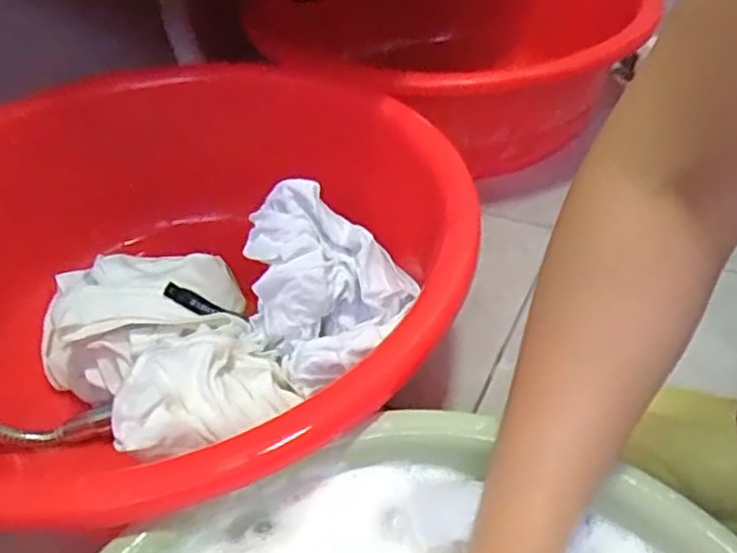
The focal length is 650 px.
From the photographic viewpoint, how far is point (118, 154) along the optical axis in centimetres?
67.7

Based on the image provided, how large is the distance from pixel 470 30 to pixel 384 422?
0.83 m

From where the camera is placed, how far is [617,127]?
27.6 cm

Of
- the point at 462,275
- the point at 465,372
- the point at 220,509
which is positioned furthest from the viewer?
the point at 465,372

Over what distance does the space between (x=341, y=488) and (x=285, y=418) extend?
0.06m

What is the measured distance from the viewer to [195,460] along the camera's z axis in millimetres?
342

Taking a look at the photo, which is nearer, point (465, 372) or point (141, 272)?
point (141, 272)

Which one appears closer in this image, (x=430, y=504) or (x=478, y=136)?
(x=430, y=504)

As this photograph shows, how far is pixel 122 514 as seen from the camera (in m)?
0.33

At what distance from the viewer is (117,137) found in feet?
2.19

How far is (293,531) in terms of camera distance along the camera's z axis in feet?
1.17

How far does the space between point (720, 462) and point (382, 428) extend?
24.2 centimetres

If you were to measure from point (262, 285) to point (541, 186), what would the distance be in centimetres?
47.8

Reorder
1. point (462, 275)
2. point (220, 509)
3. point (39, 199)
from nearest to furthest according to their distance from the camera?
point (220, 509), point (462, 275), point (39, 199)

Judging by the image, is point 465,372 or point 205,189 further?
point 205,189

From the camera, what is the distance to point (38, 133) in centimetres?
62.7

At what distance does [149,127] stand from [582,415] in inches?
21.44

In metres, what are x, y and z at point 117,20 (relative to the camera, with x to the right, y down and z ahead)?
(-0.305, -0.310, 0.802)

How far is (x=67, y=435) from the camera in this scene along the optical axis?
1.731 feet

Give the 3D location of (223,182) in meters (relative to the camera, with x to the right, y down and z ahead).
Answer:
(-0.164, -0.106, 0.740)

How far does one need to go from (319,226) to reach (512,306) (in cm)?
24.9

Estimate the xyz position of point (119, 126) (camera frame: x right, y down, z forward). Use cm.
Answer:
(-25.0, -15.1, 66.0)

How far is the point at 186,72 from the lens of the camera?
0.66m
